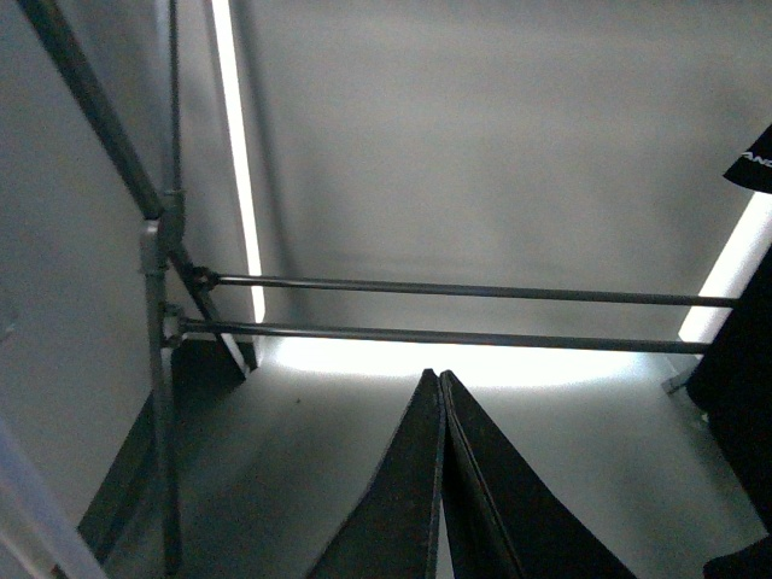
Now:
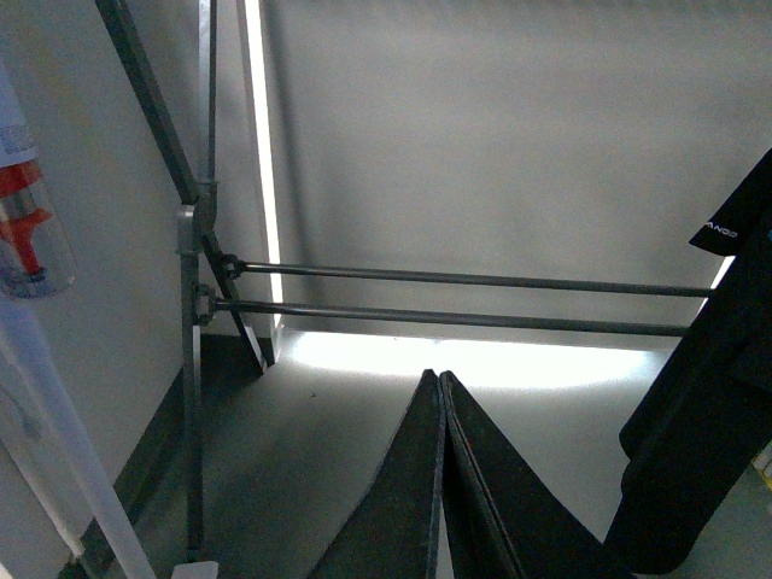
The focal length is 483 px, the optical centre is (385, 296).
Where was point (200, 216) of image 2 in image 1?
[166, 230]
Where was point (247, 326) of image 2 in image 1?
[226, 333]
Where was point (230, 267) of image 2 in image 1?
[204, 279]
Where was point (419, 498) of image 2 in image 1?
on the gripper
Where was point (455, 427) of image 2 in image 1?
on the gripper
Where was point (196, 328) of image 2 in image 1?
[164, 350]
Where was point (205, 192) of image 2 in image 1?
[170, 204]
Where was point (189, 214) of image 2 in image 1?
[153, 229]
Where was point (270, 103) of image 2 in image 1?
[244, 99]
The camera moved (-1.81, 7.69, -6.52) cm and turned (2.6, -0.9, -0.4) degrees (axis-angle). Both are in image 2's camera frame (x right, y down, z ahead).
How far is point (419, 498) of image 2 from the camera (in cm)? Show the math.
Same point in image 1: it moves with the camera, so can't triangulate
Estimated depth ≈ 6.5 cm
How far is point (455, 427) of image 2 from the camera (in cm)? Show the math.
Same point in image 1: it moves with the camera, so can't triangulate
Estimated depth ≈ 8.0 cm
